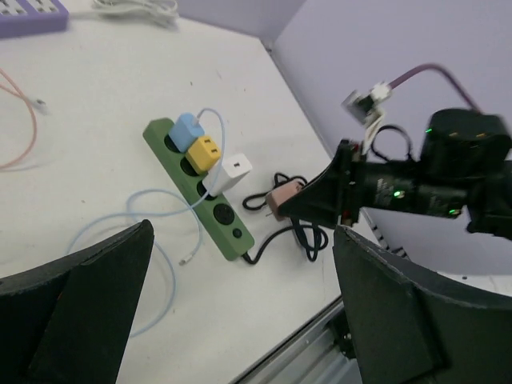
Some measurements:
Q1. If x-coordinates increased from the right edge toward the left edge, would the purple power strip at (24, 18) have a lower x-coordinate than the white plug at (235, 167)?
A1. no

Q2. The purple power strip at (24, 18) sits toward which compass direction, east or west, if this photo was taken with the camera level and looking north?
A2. west

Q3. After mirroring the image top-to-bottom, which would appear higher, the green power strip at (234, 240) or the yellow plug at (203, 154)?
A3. the green power strip

